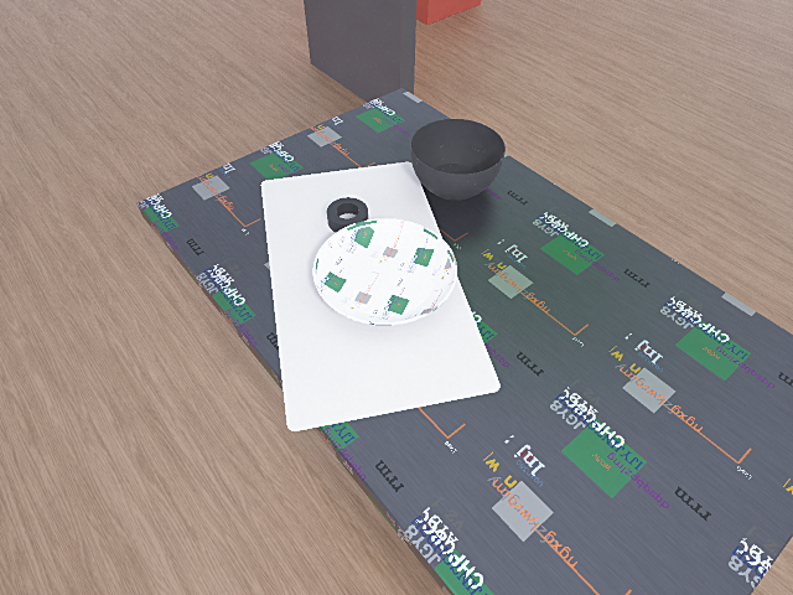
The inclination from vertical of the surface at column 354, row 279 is 90 deg.
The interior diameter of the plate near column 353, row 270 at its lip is 174 millimetres.
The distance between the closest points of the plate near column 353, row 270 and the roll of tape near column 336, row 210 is 6 millimetres.
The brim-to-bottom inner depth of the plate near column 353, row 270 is 22 millimetres.
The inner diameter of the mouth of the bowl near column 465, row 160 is 131 millimetres.
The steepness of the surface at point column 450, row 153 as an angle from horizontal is 56 deg.
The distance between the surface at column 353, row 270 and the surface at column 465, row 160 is 276 millimetres.
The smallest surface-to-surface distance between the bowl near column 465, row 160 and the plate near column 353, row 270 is 68 millimetres.
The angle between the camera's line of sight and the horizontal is 50 deg.
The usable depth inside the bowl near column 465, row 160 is 63 millimetres.
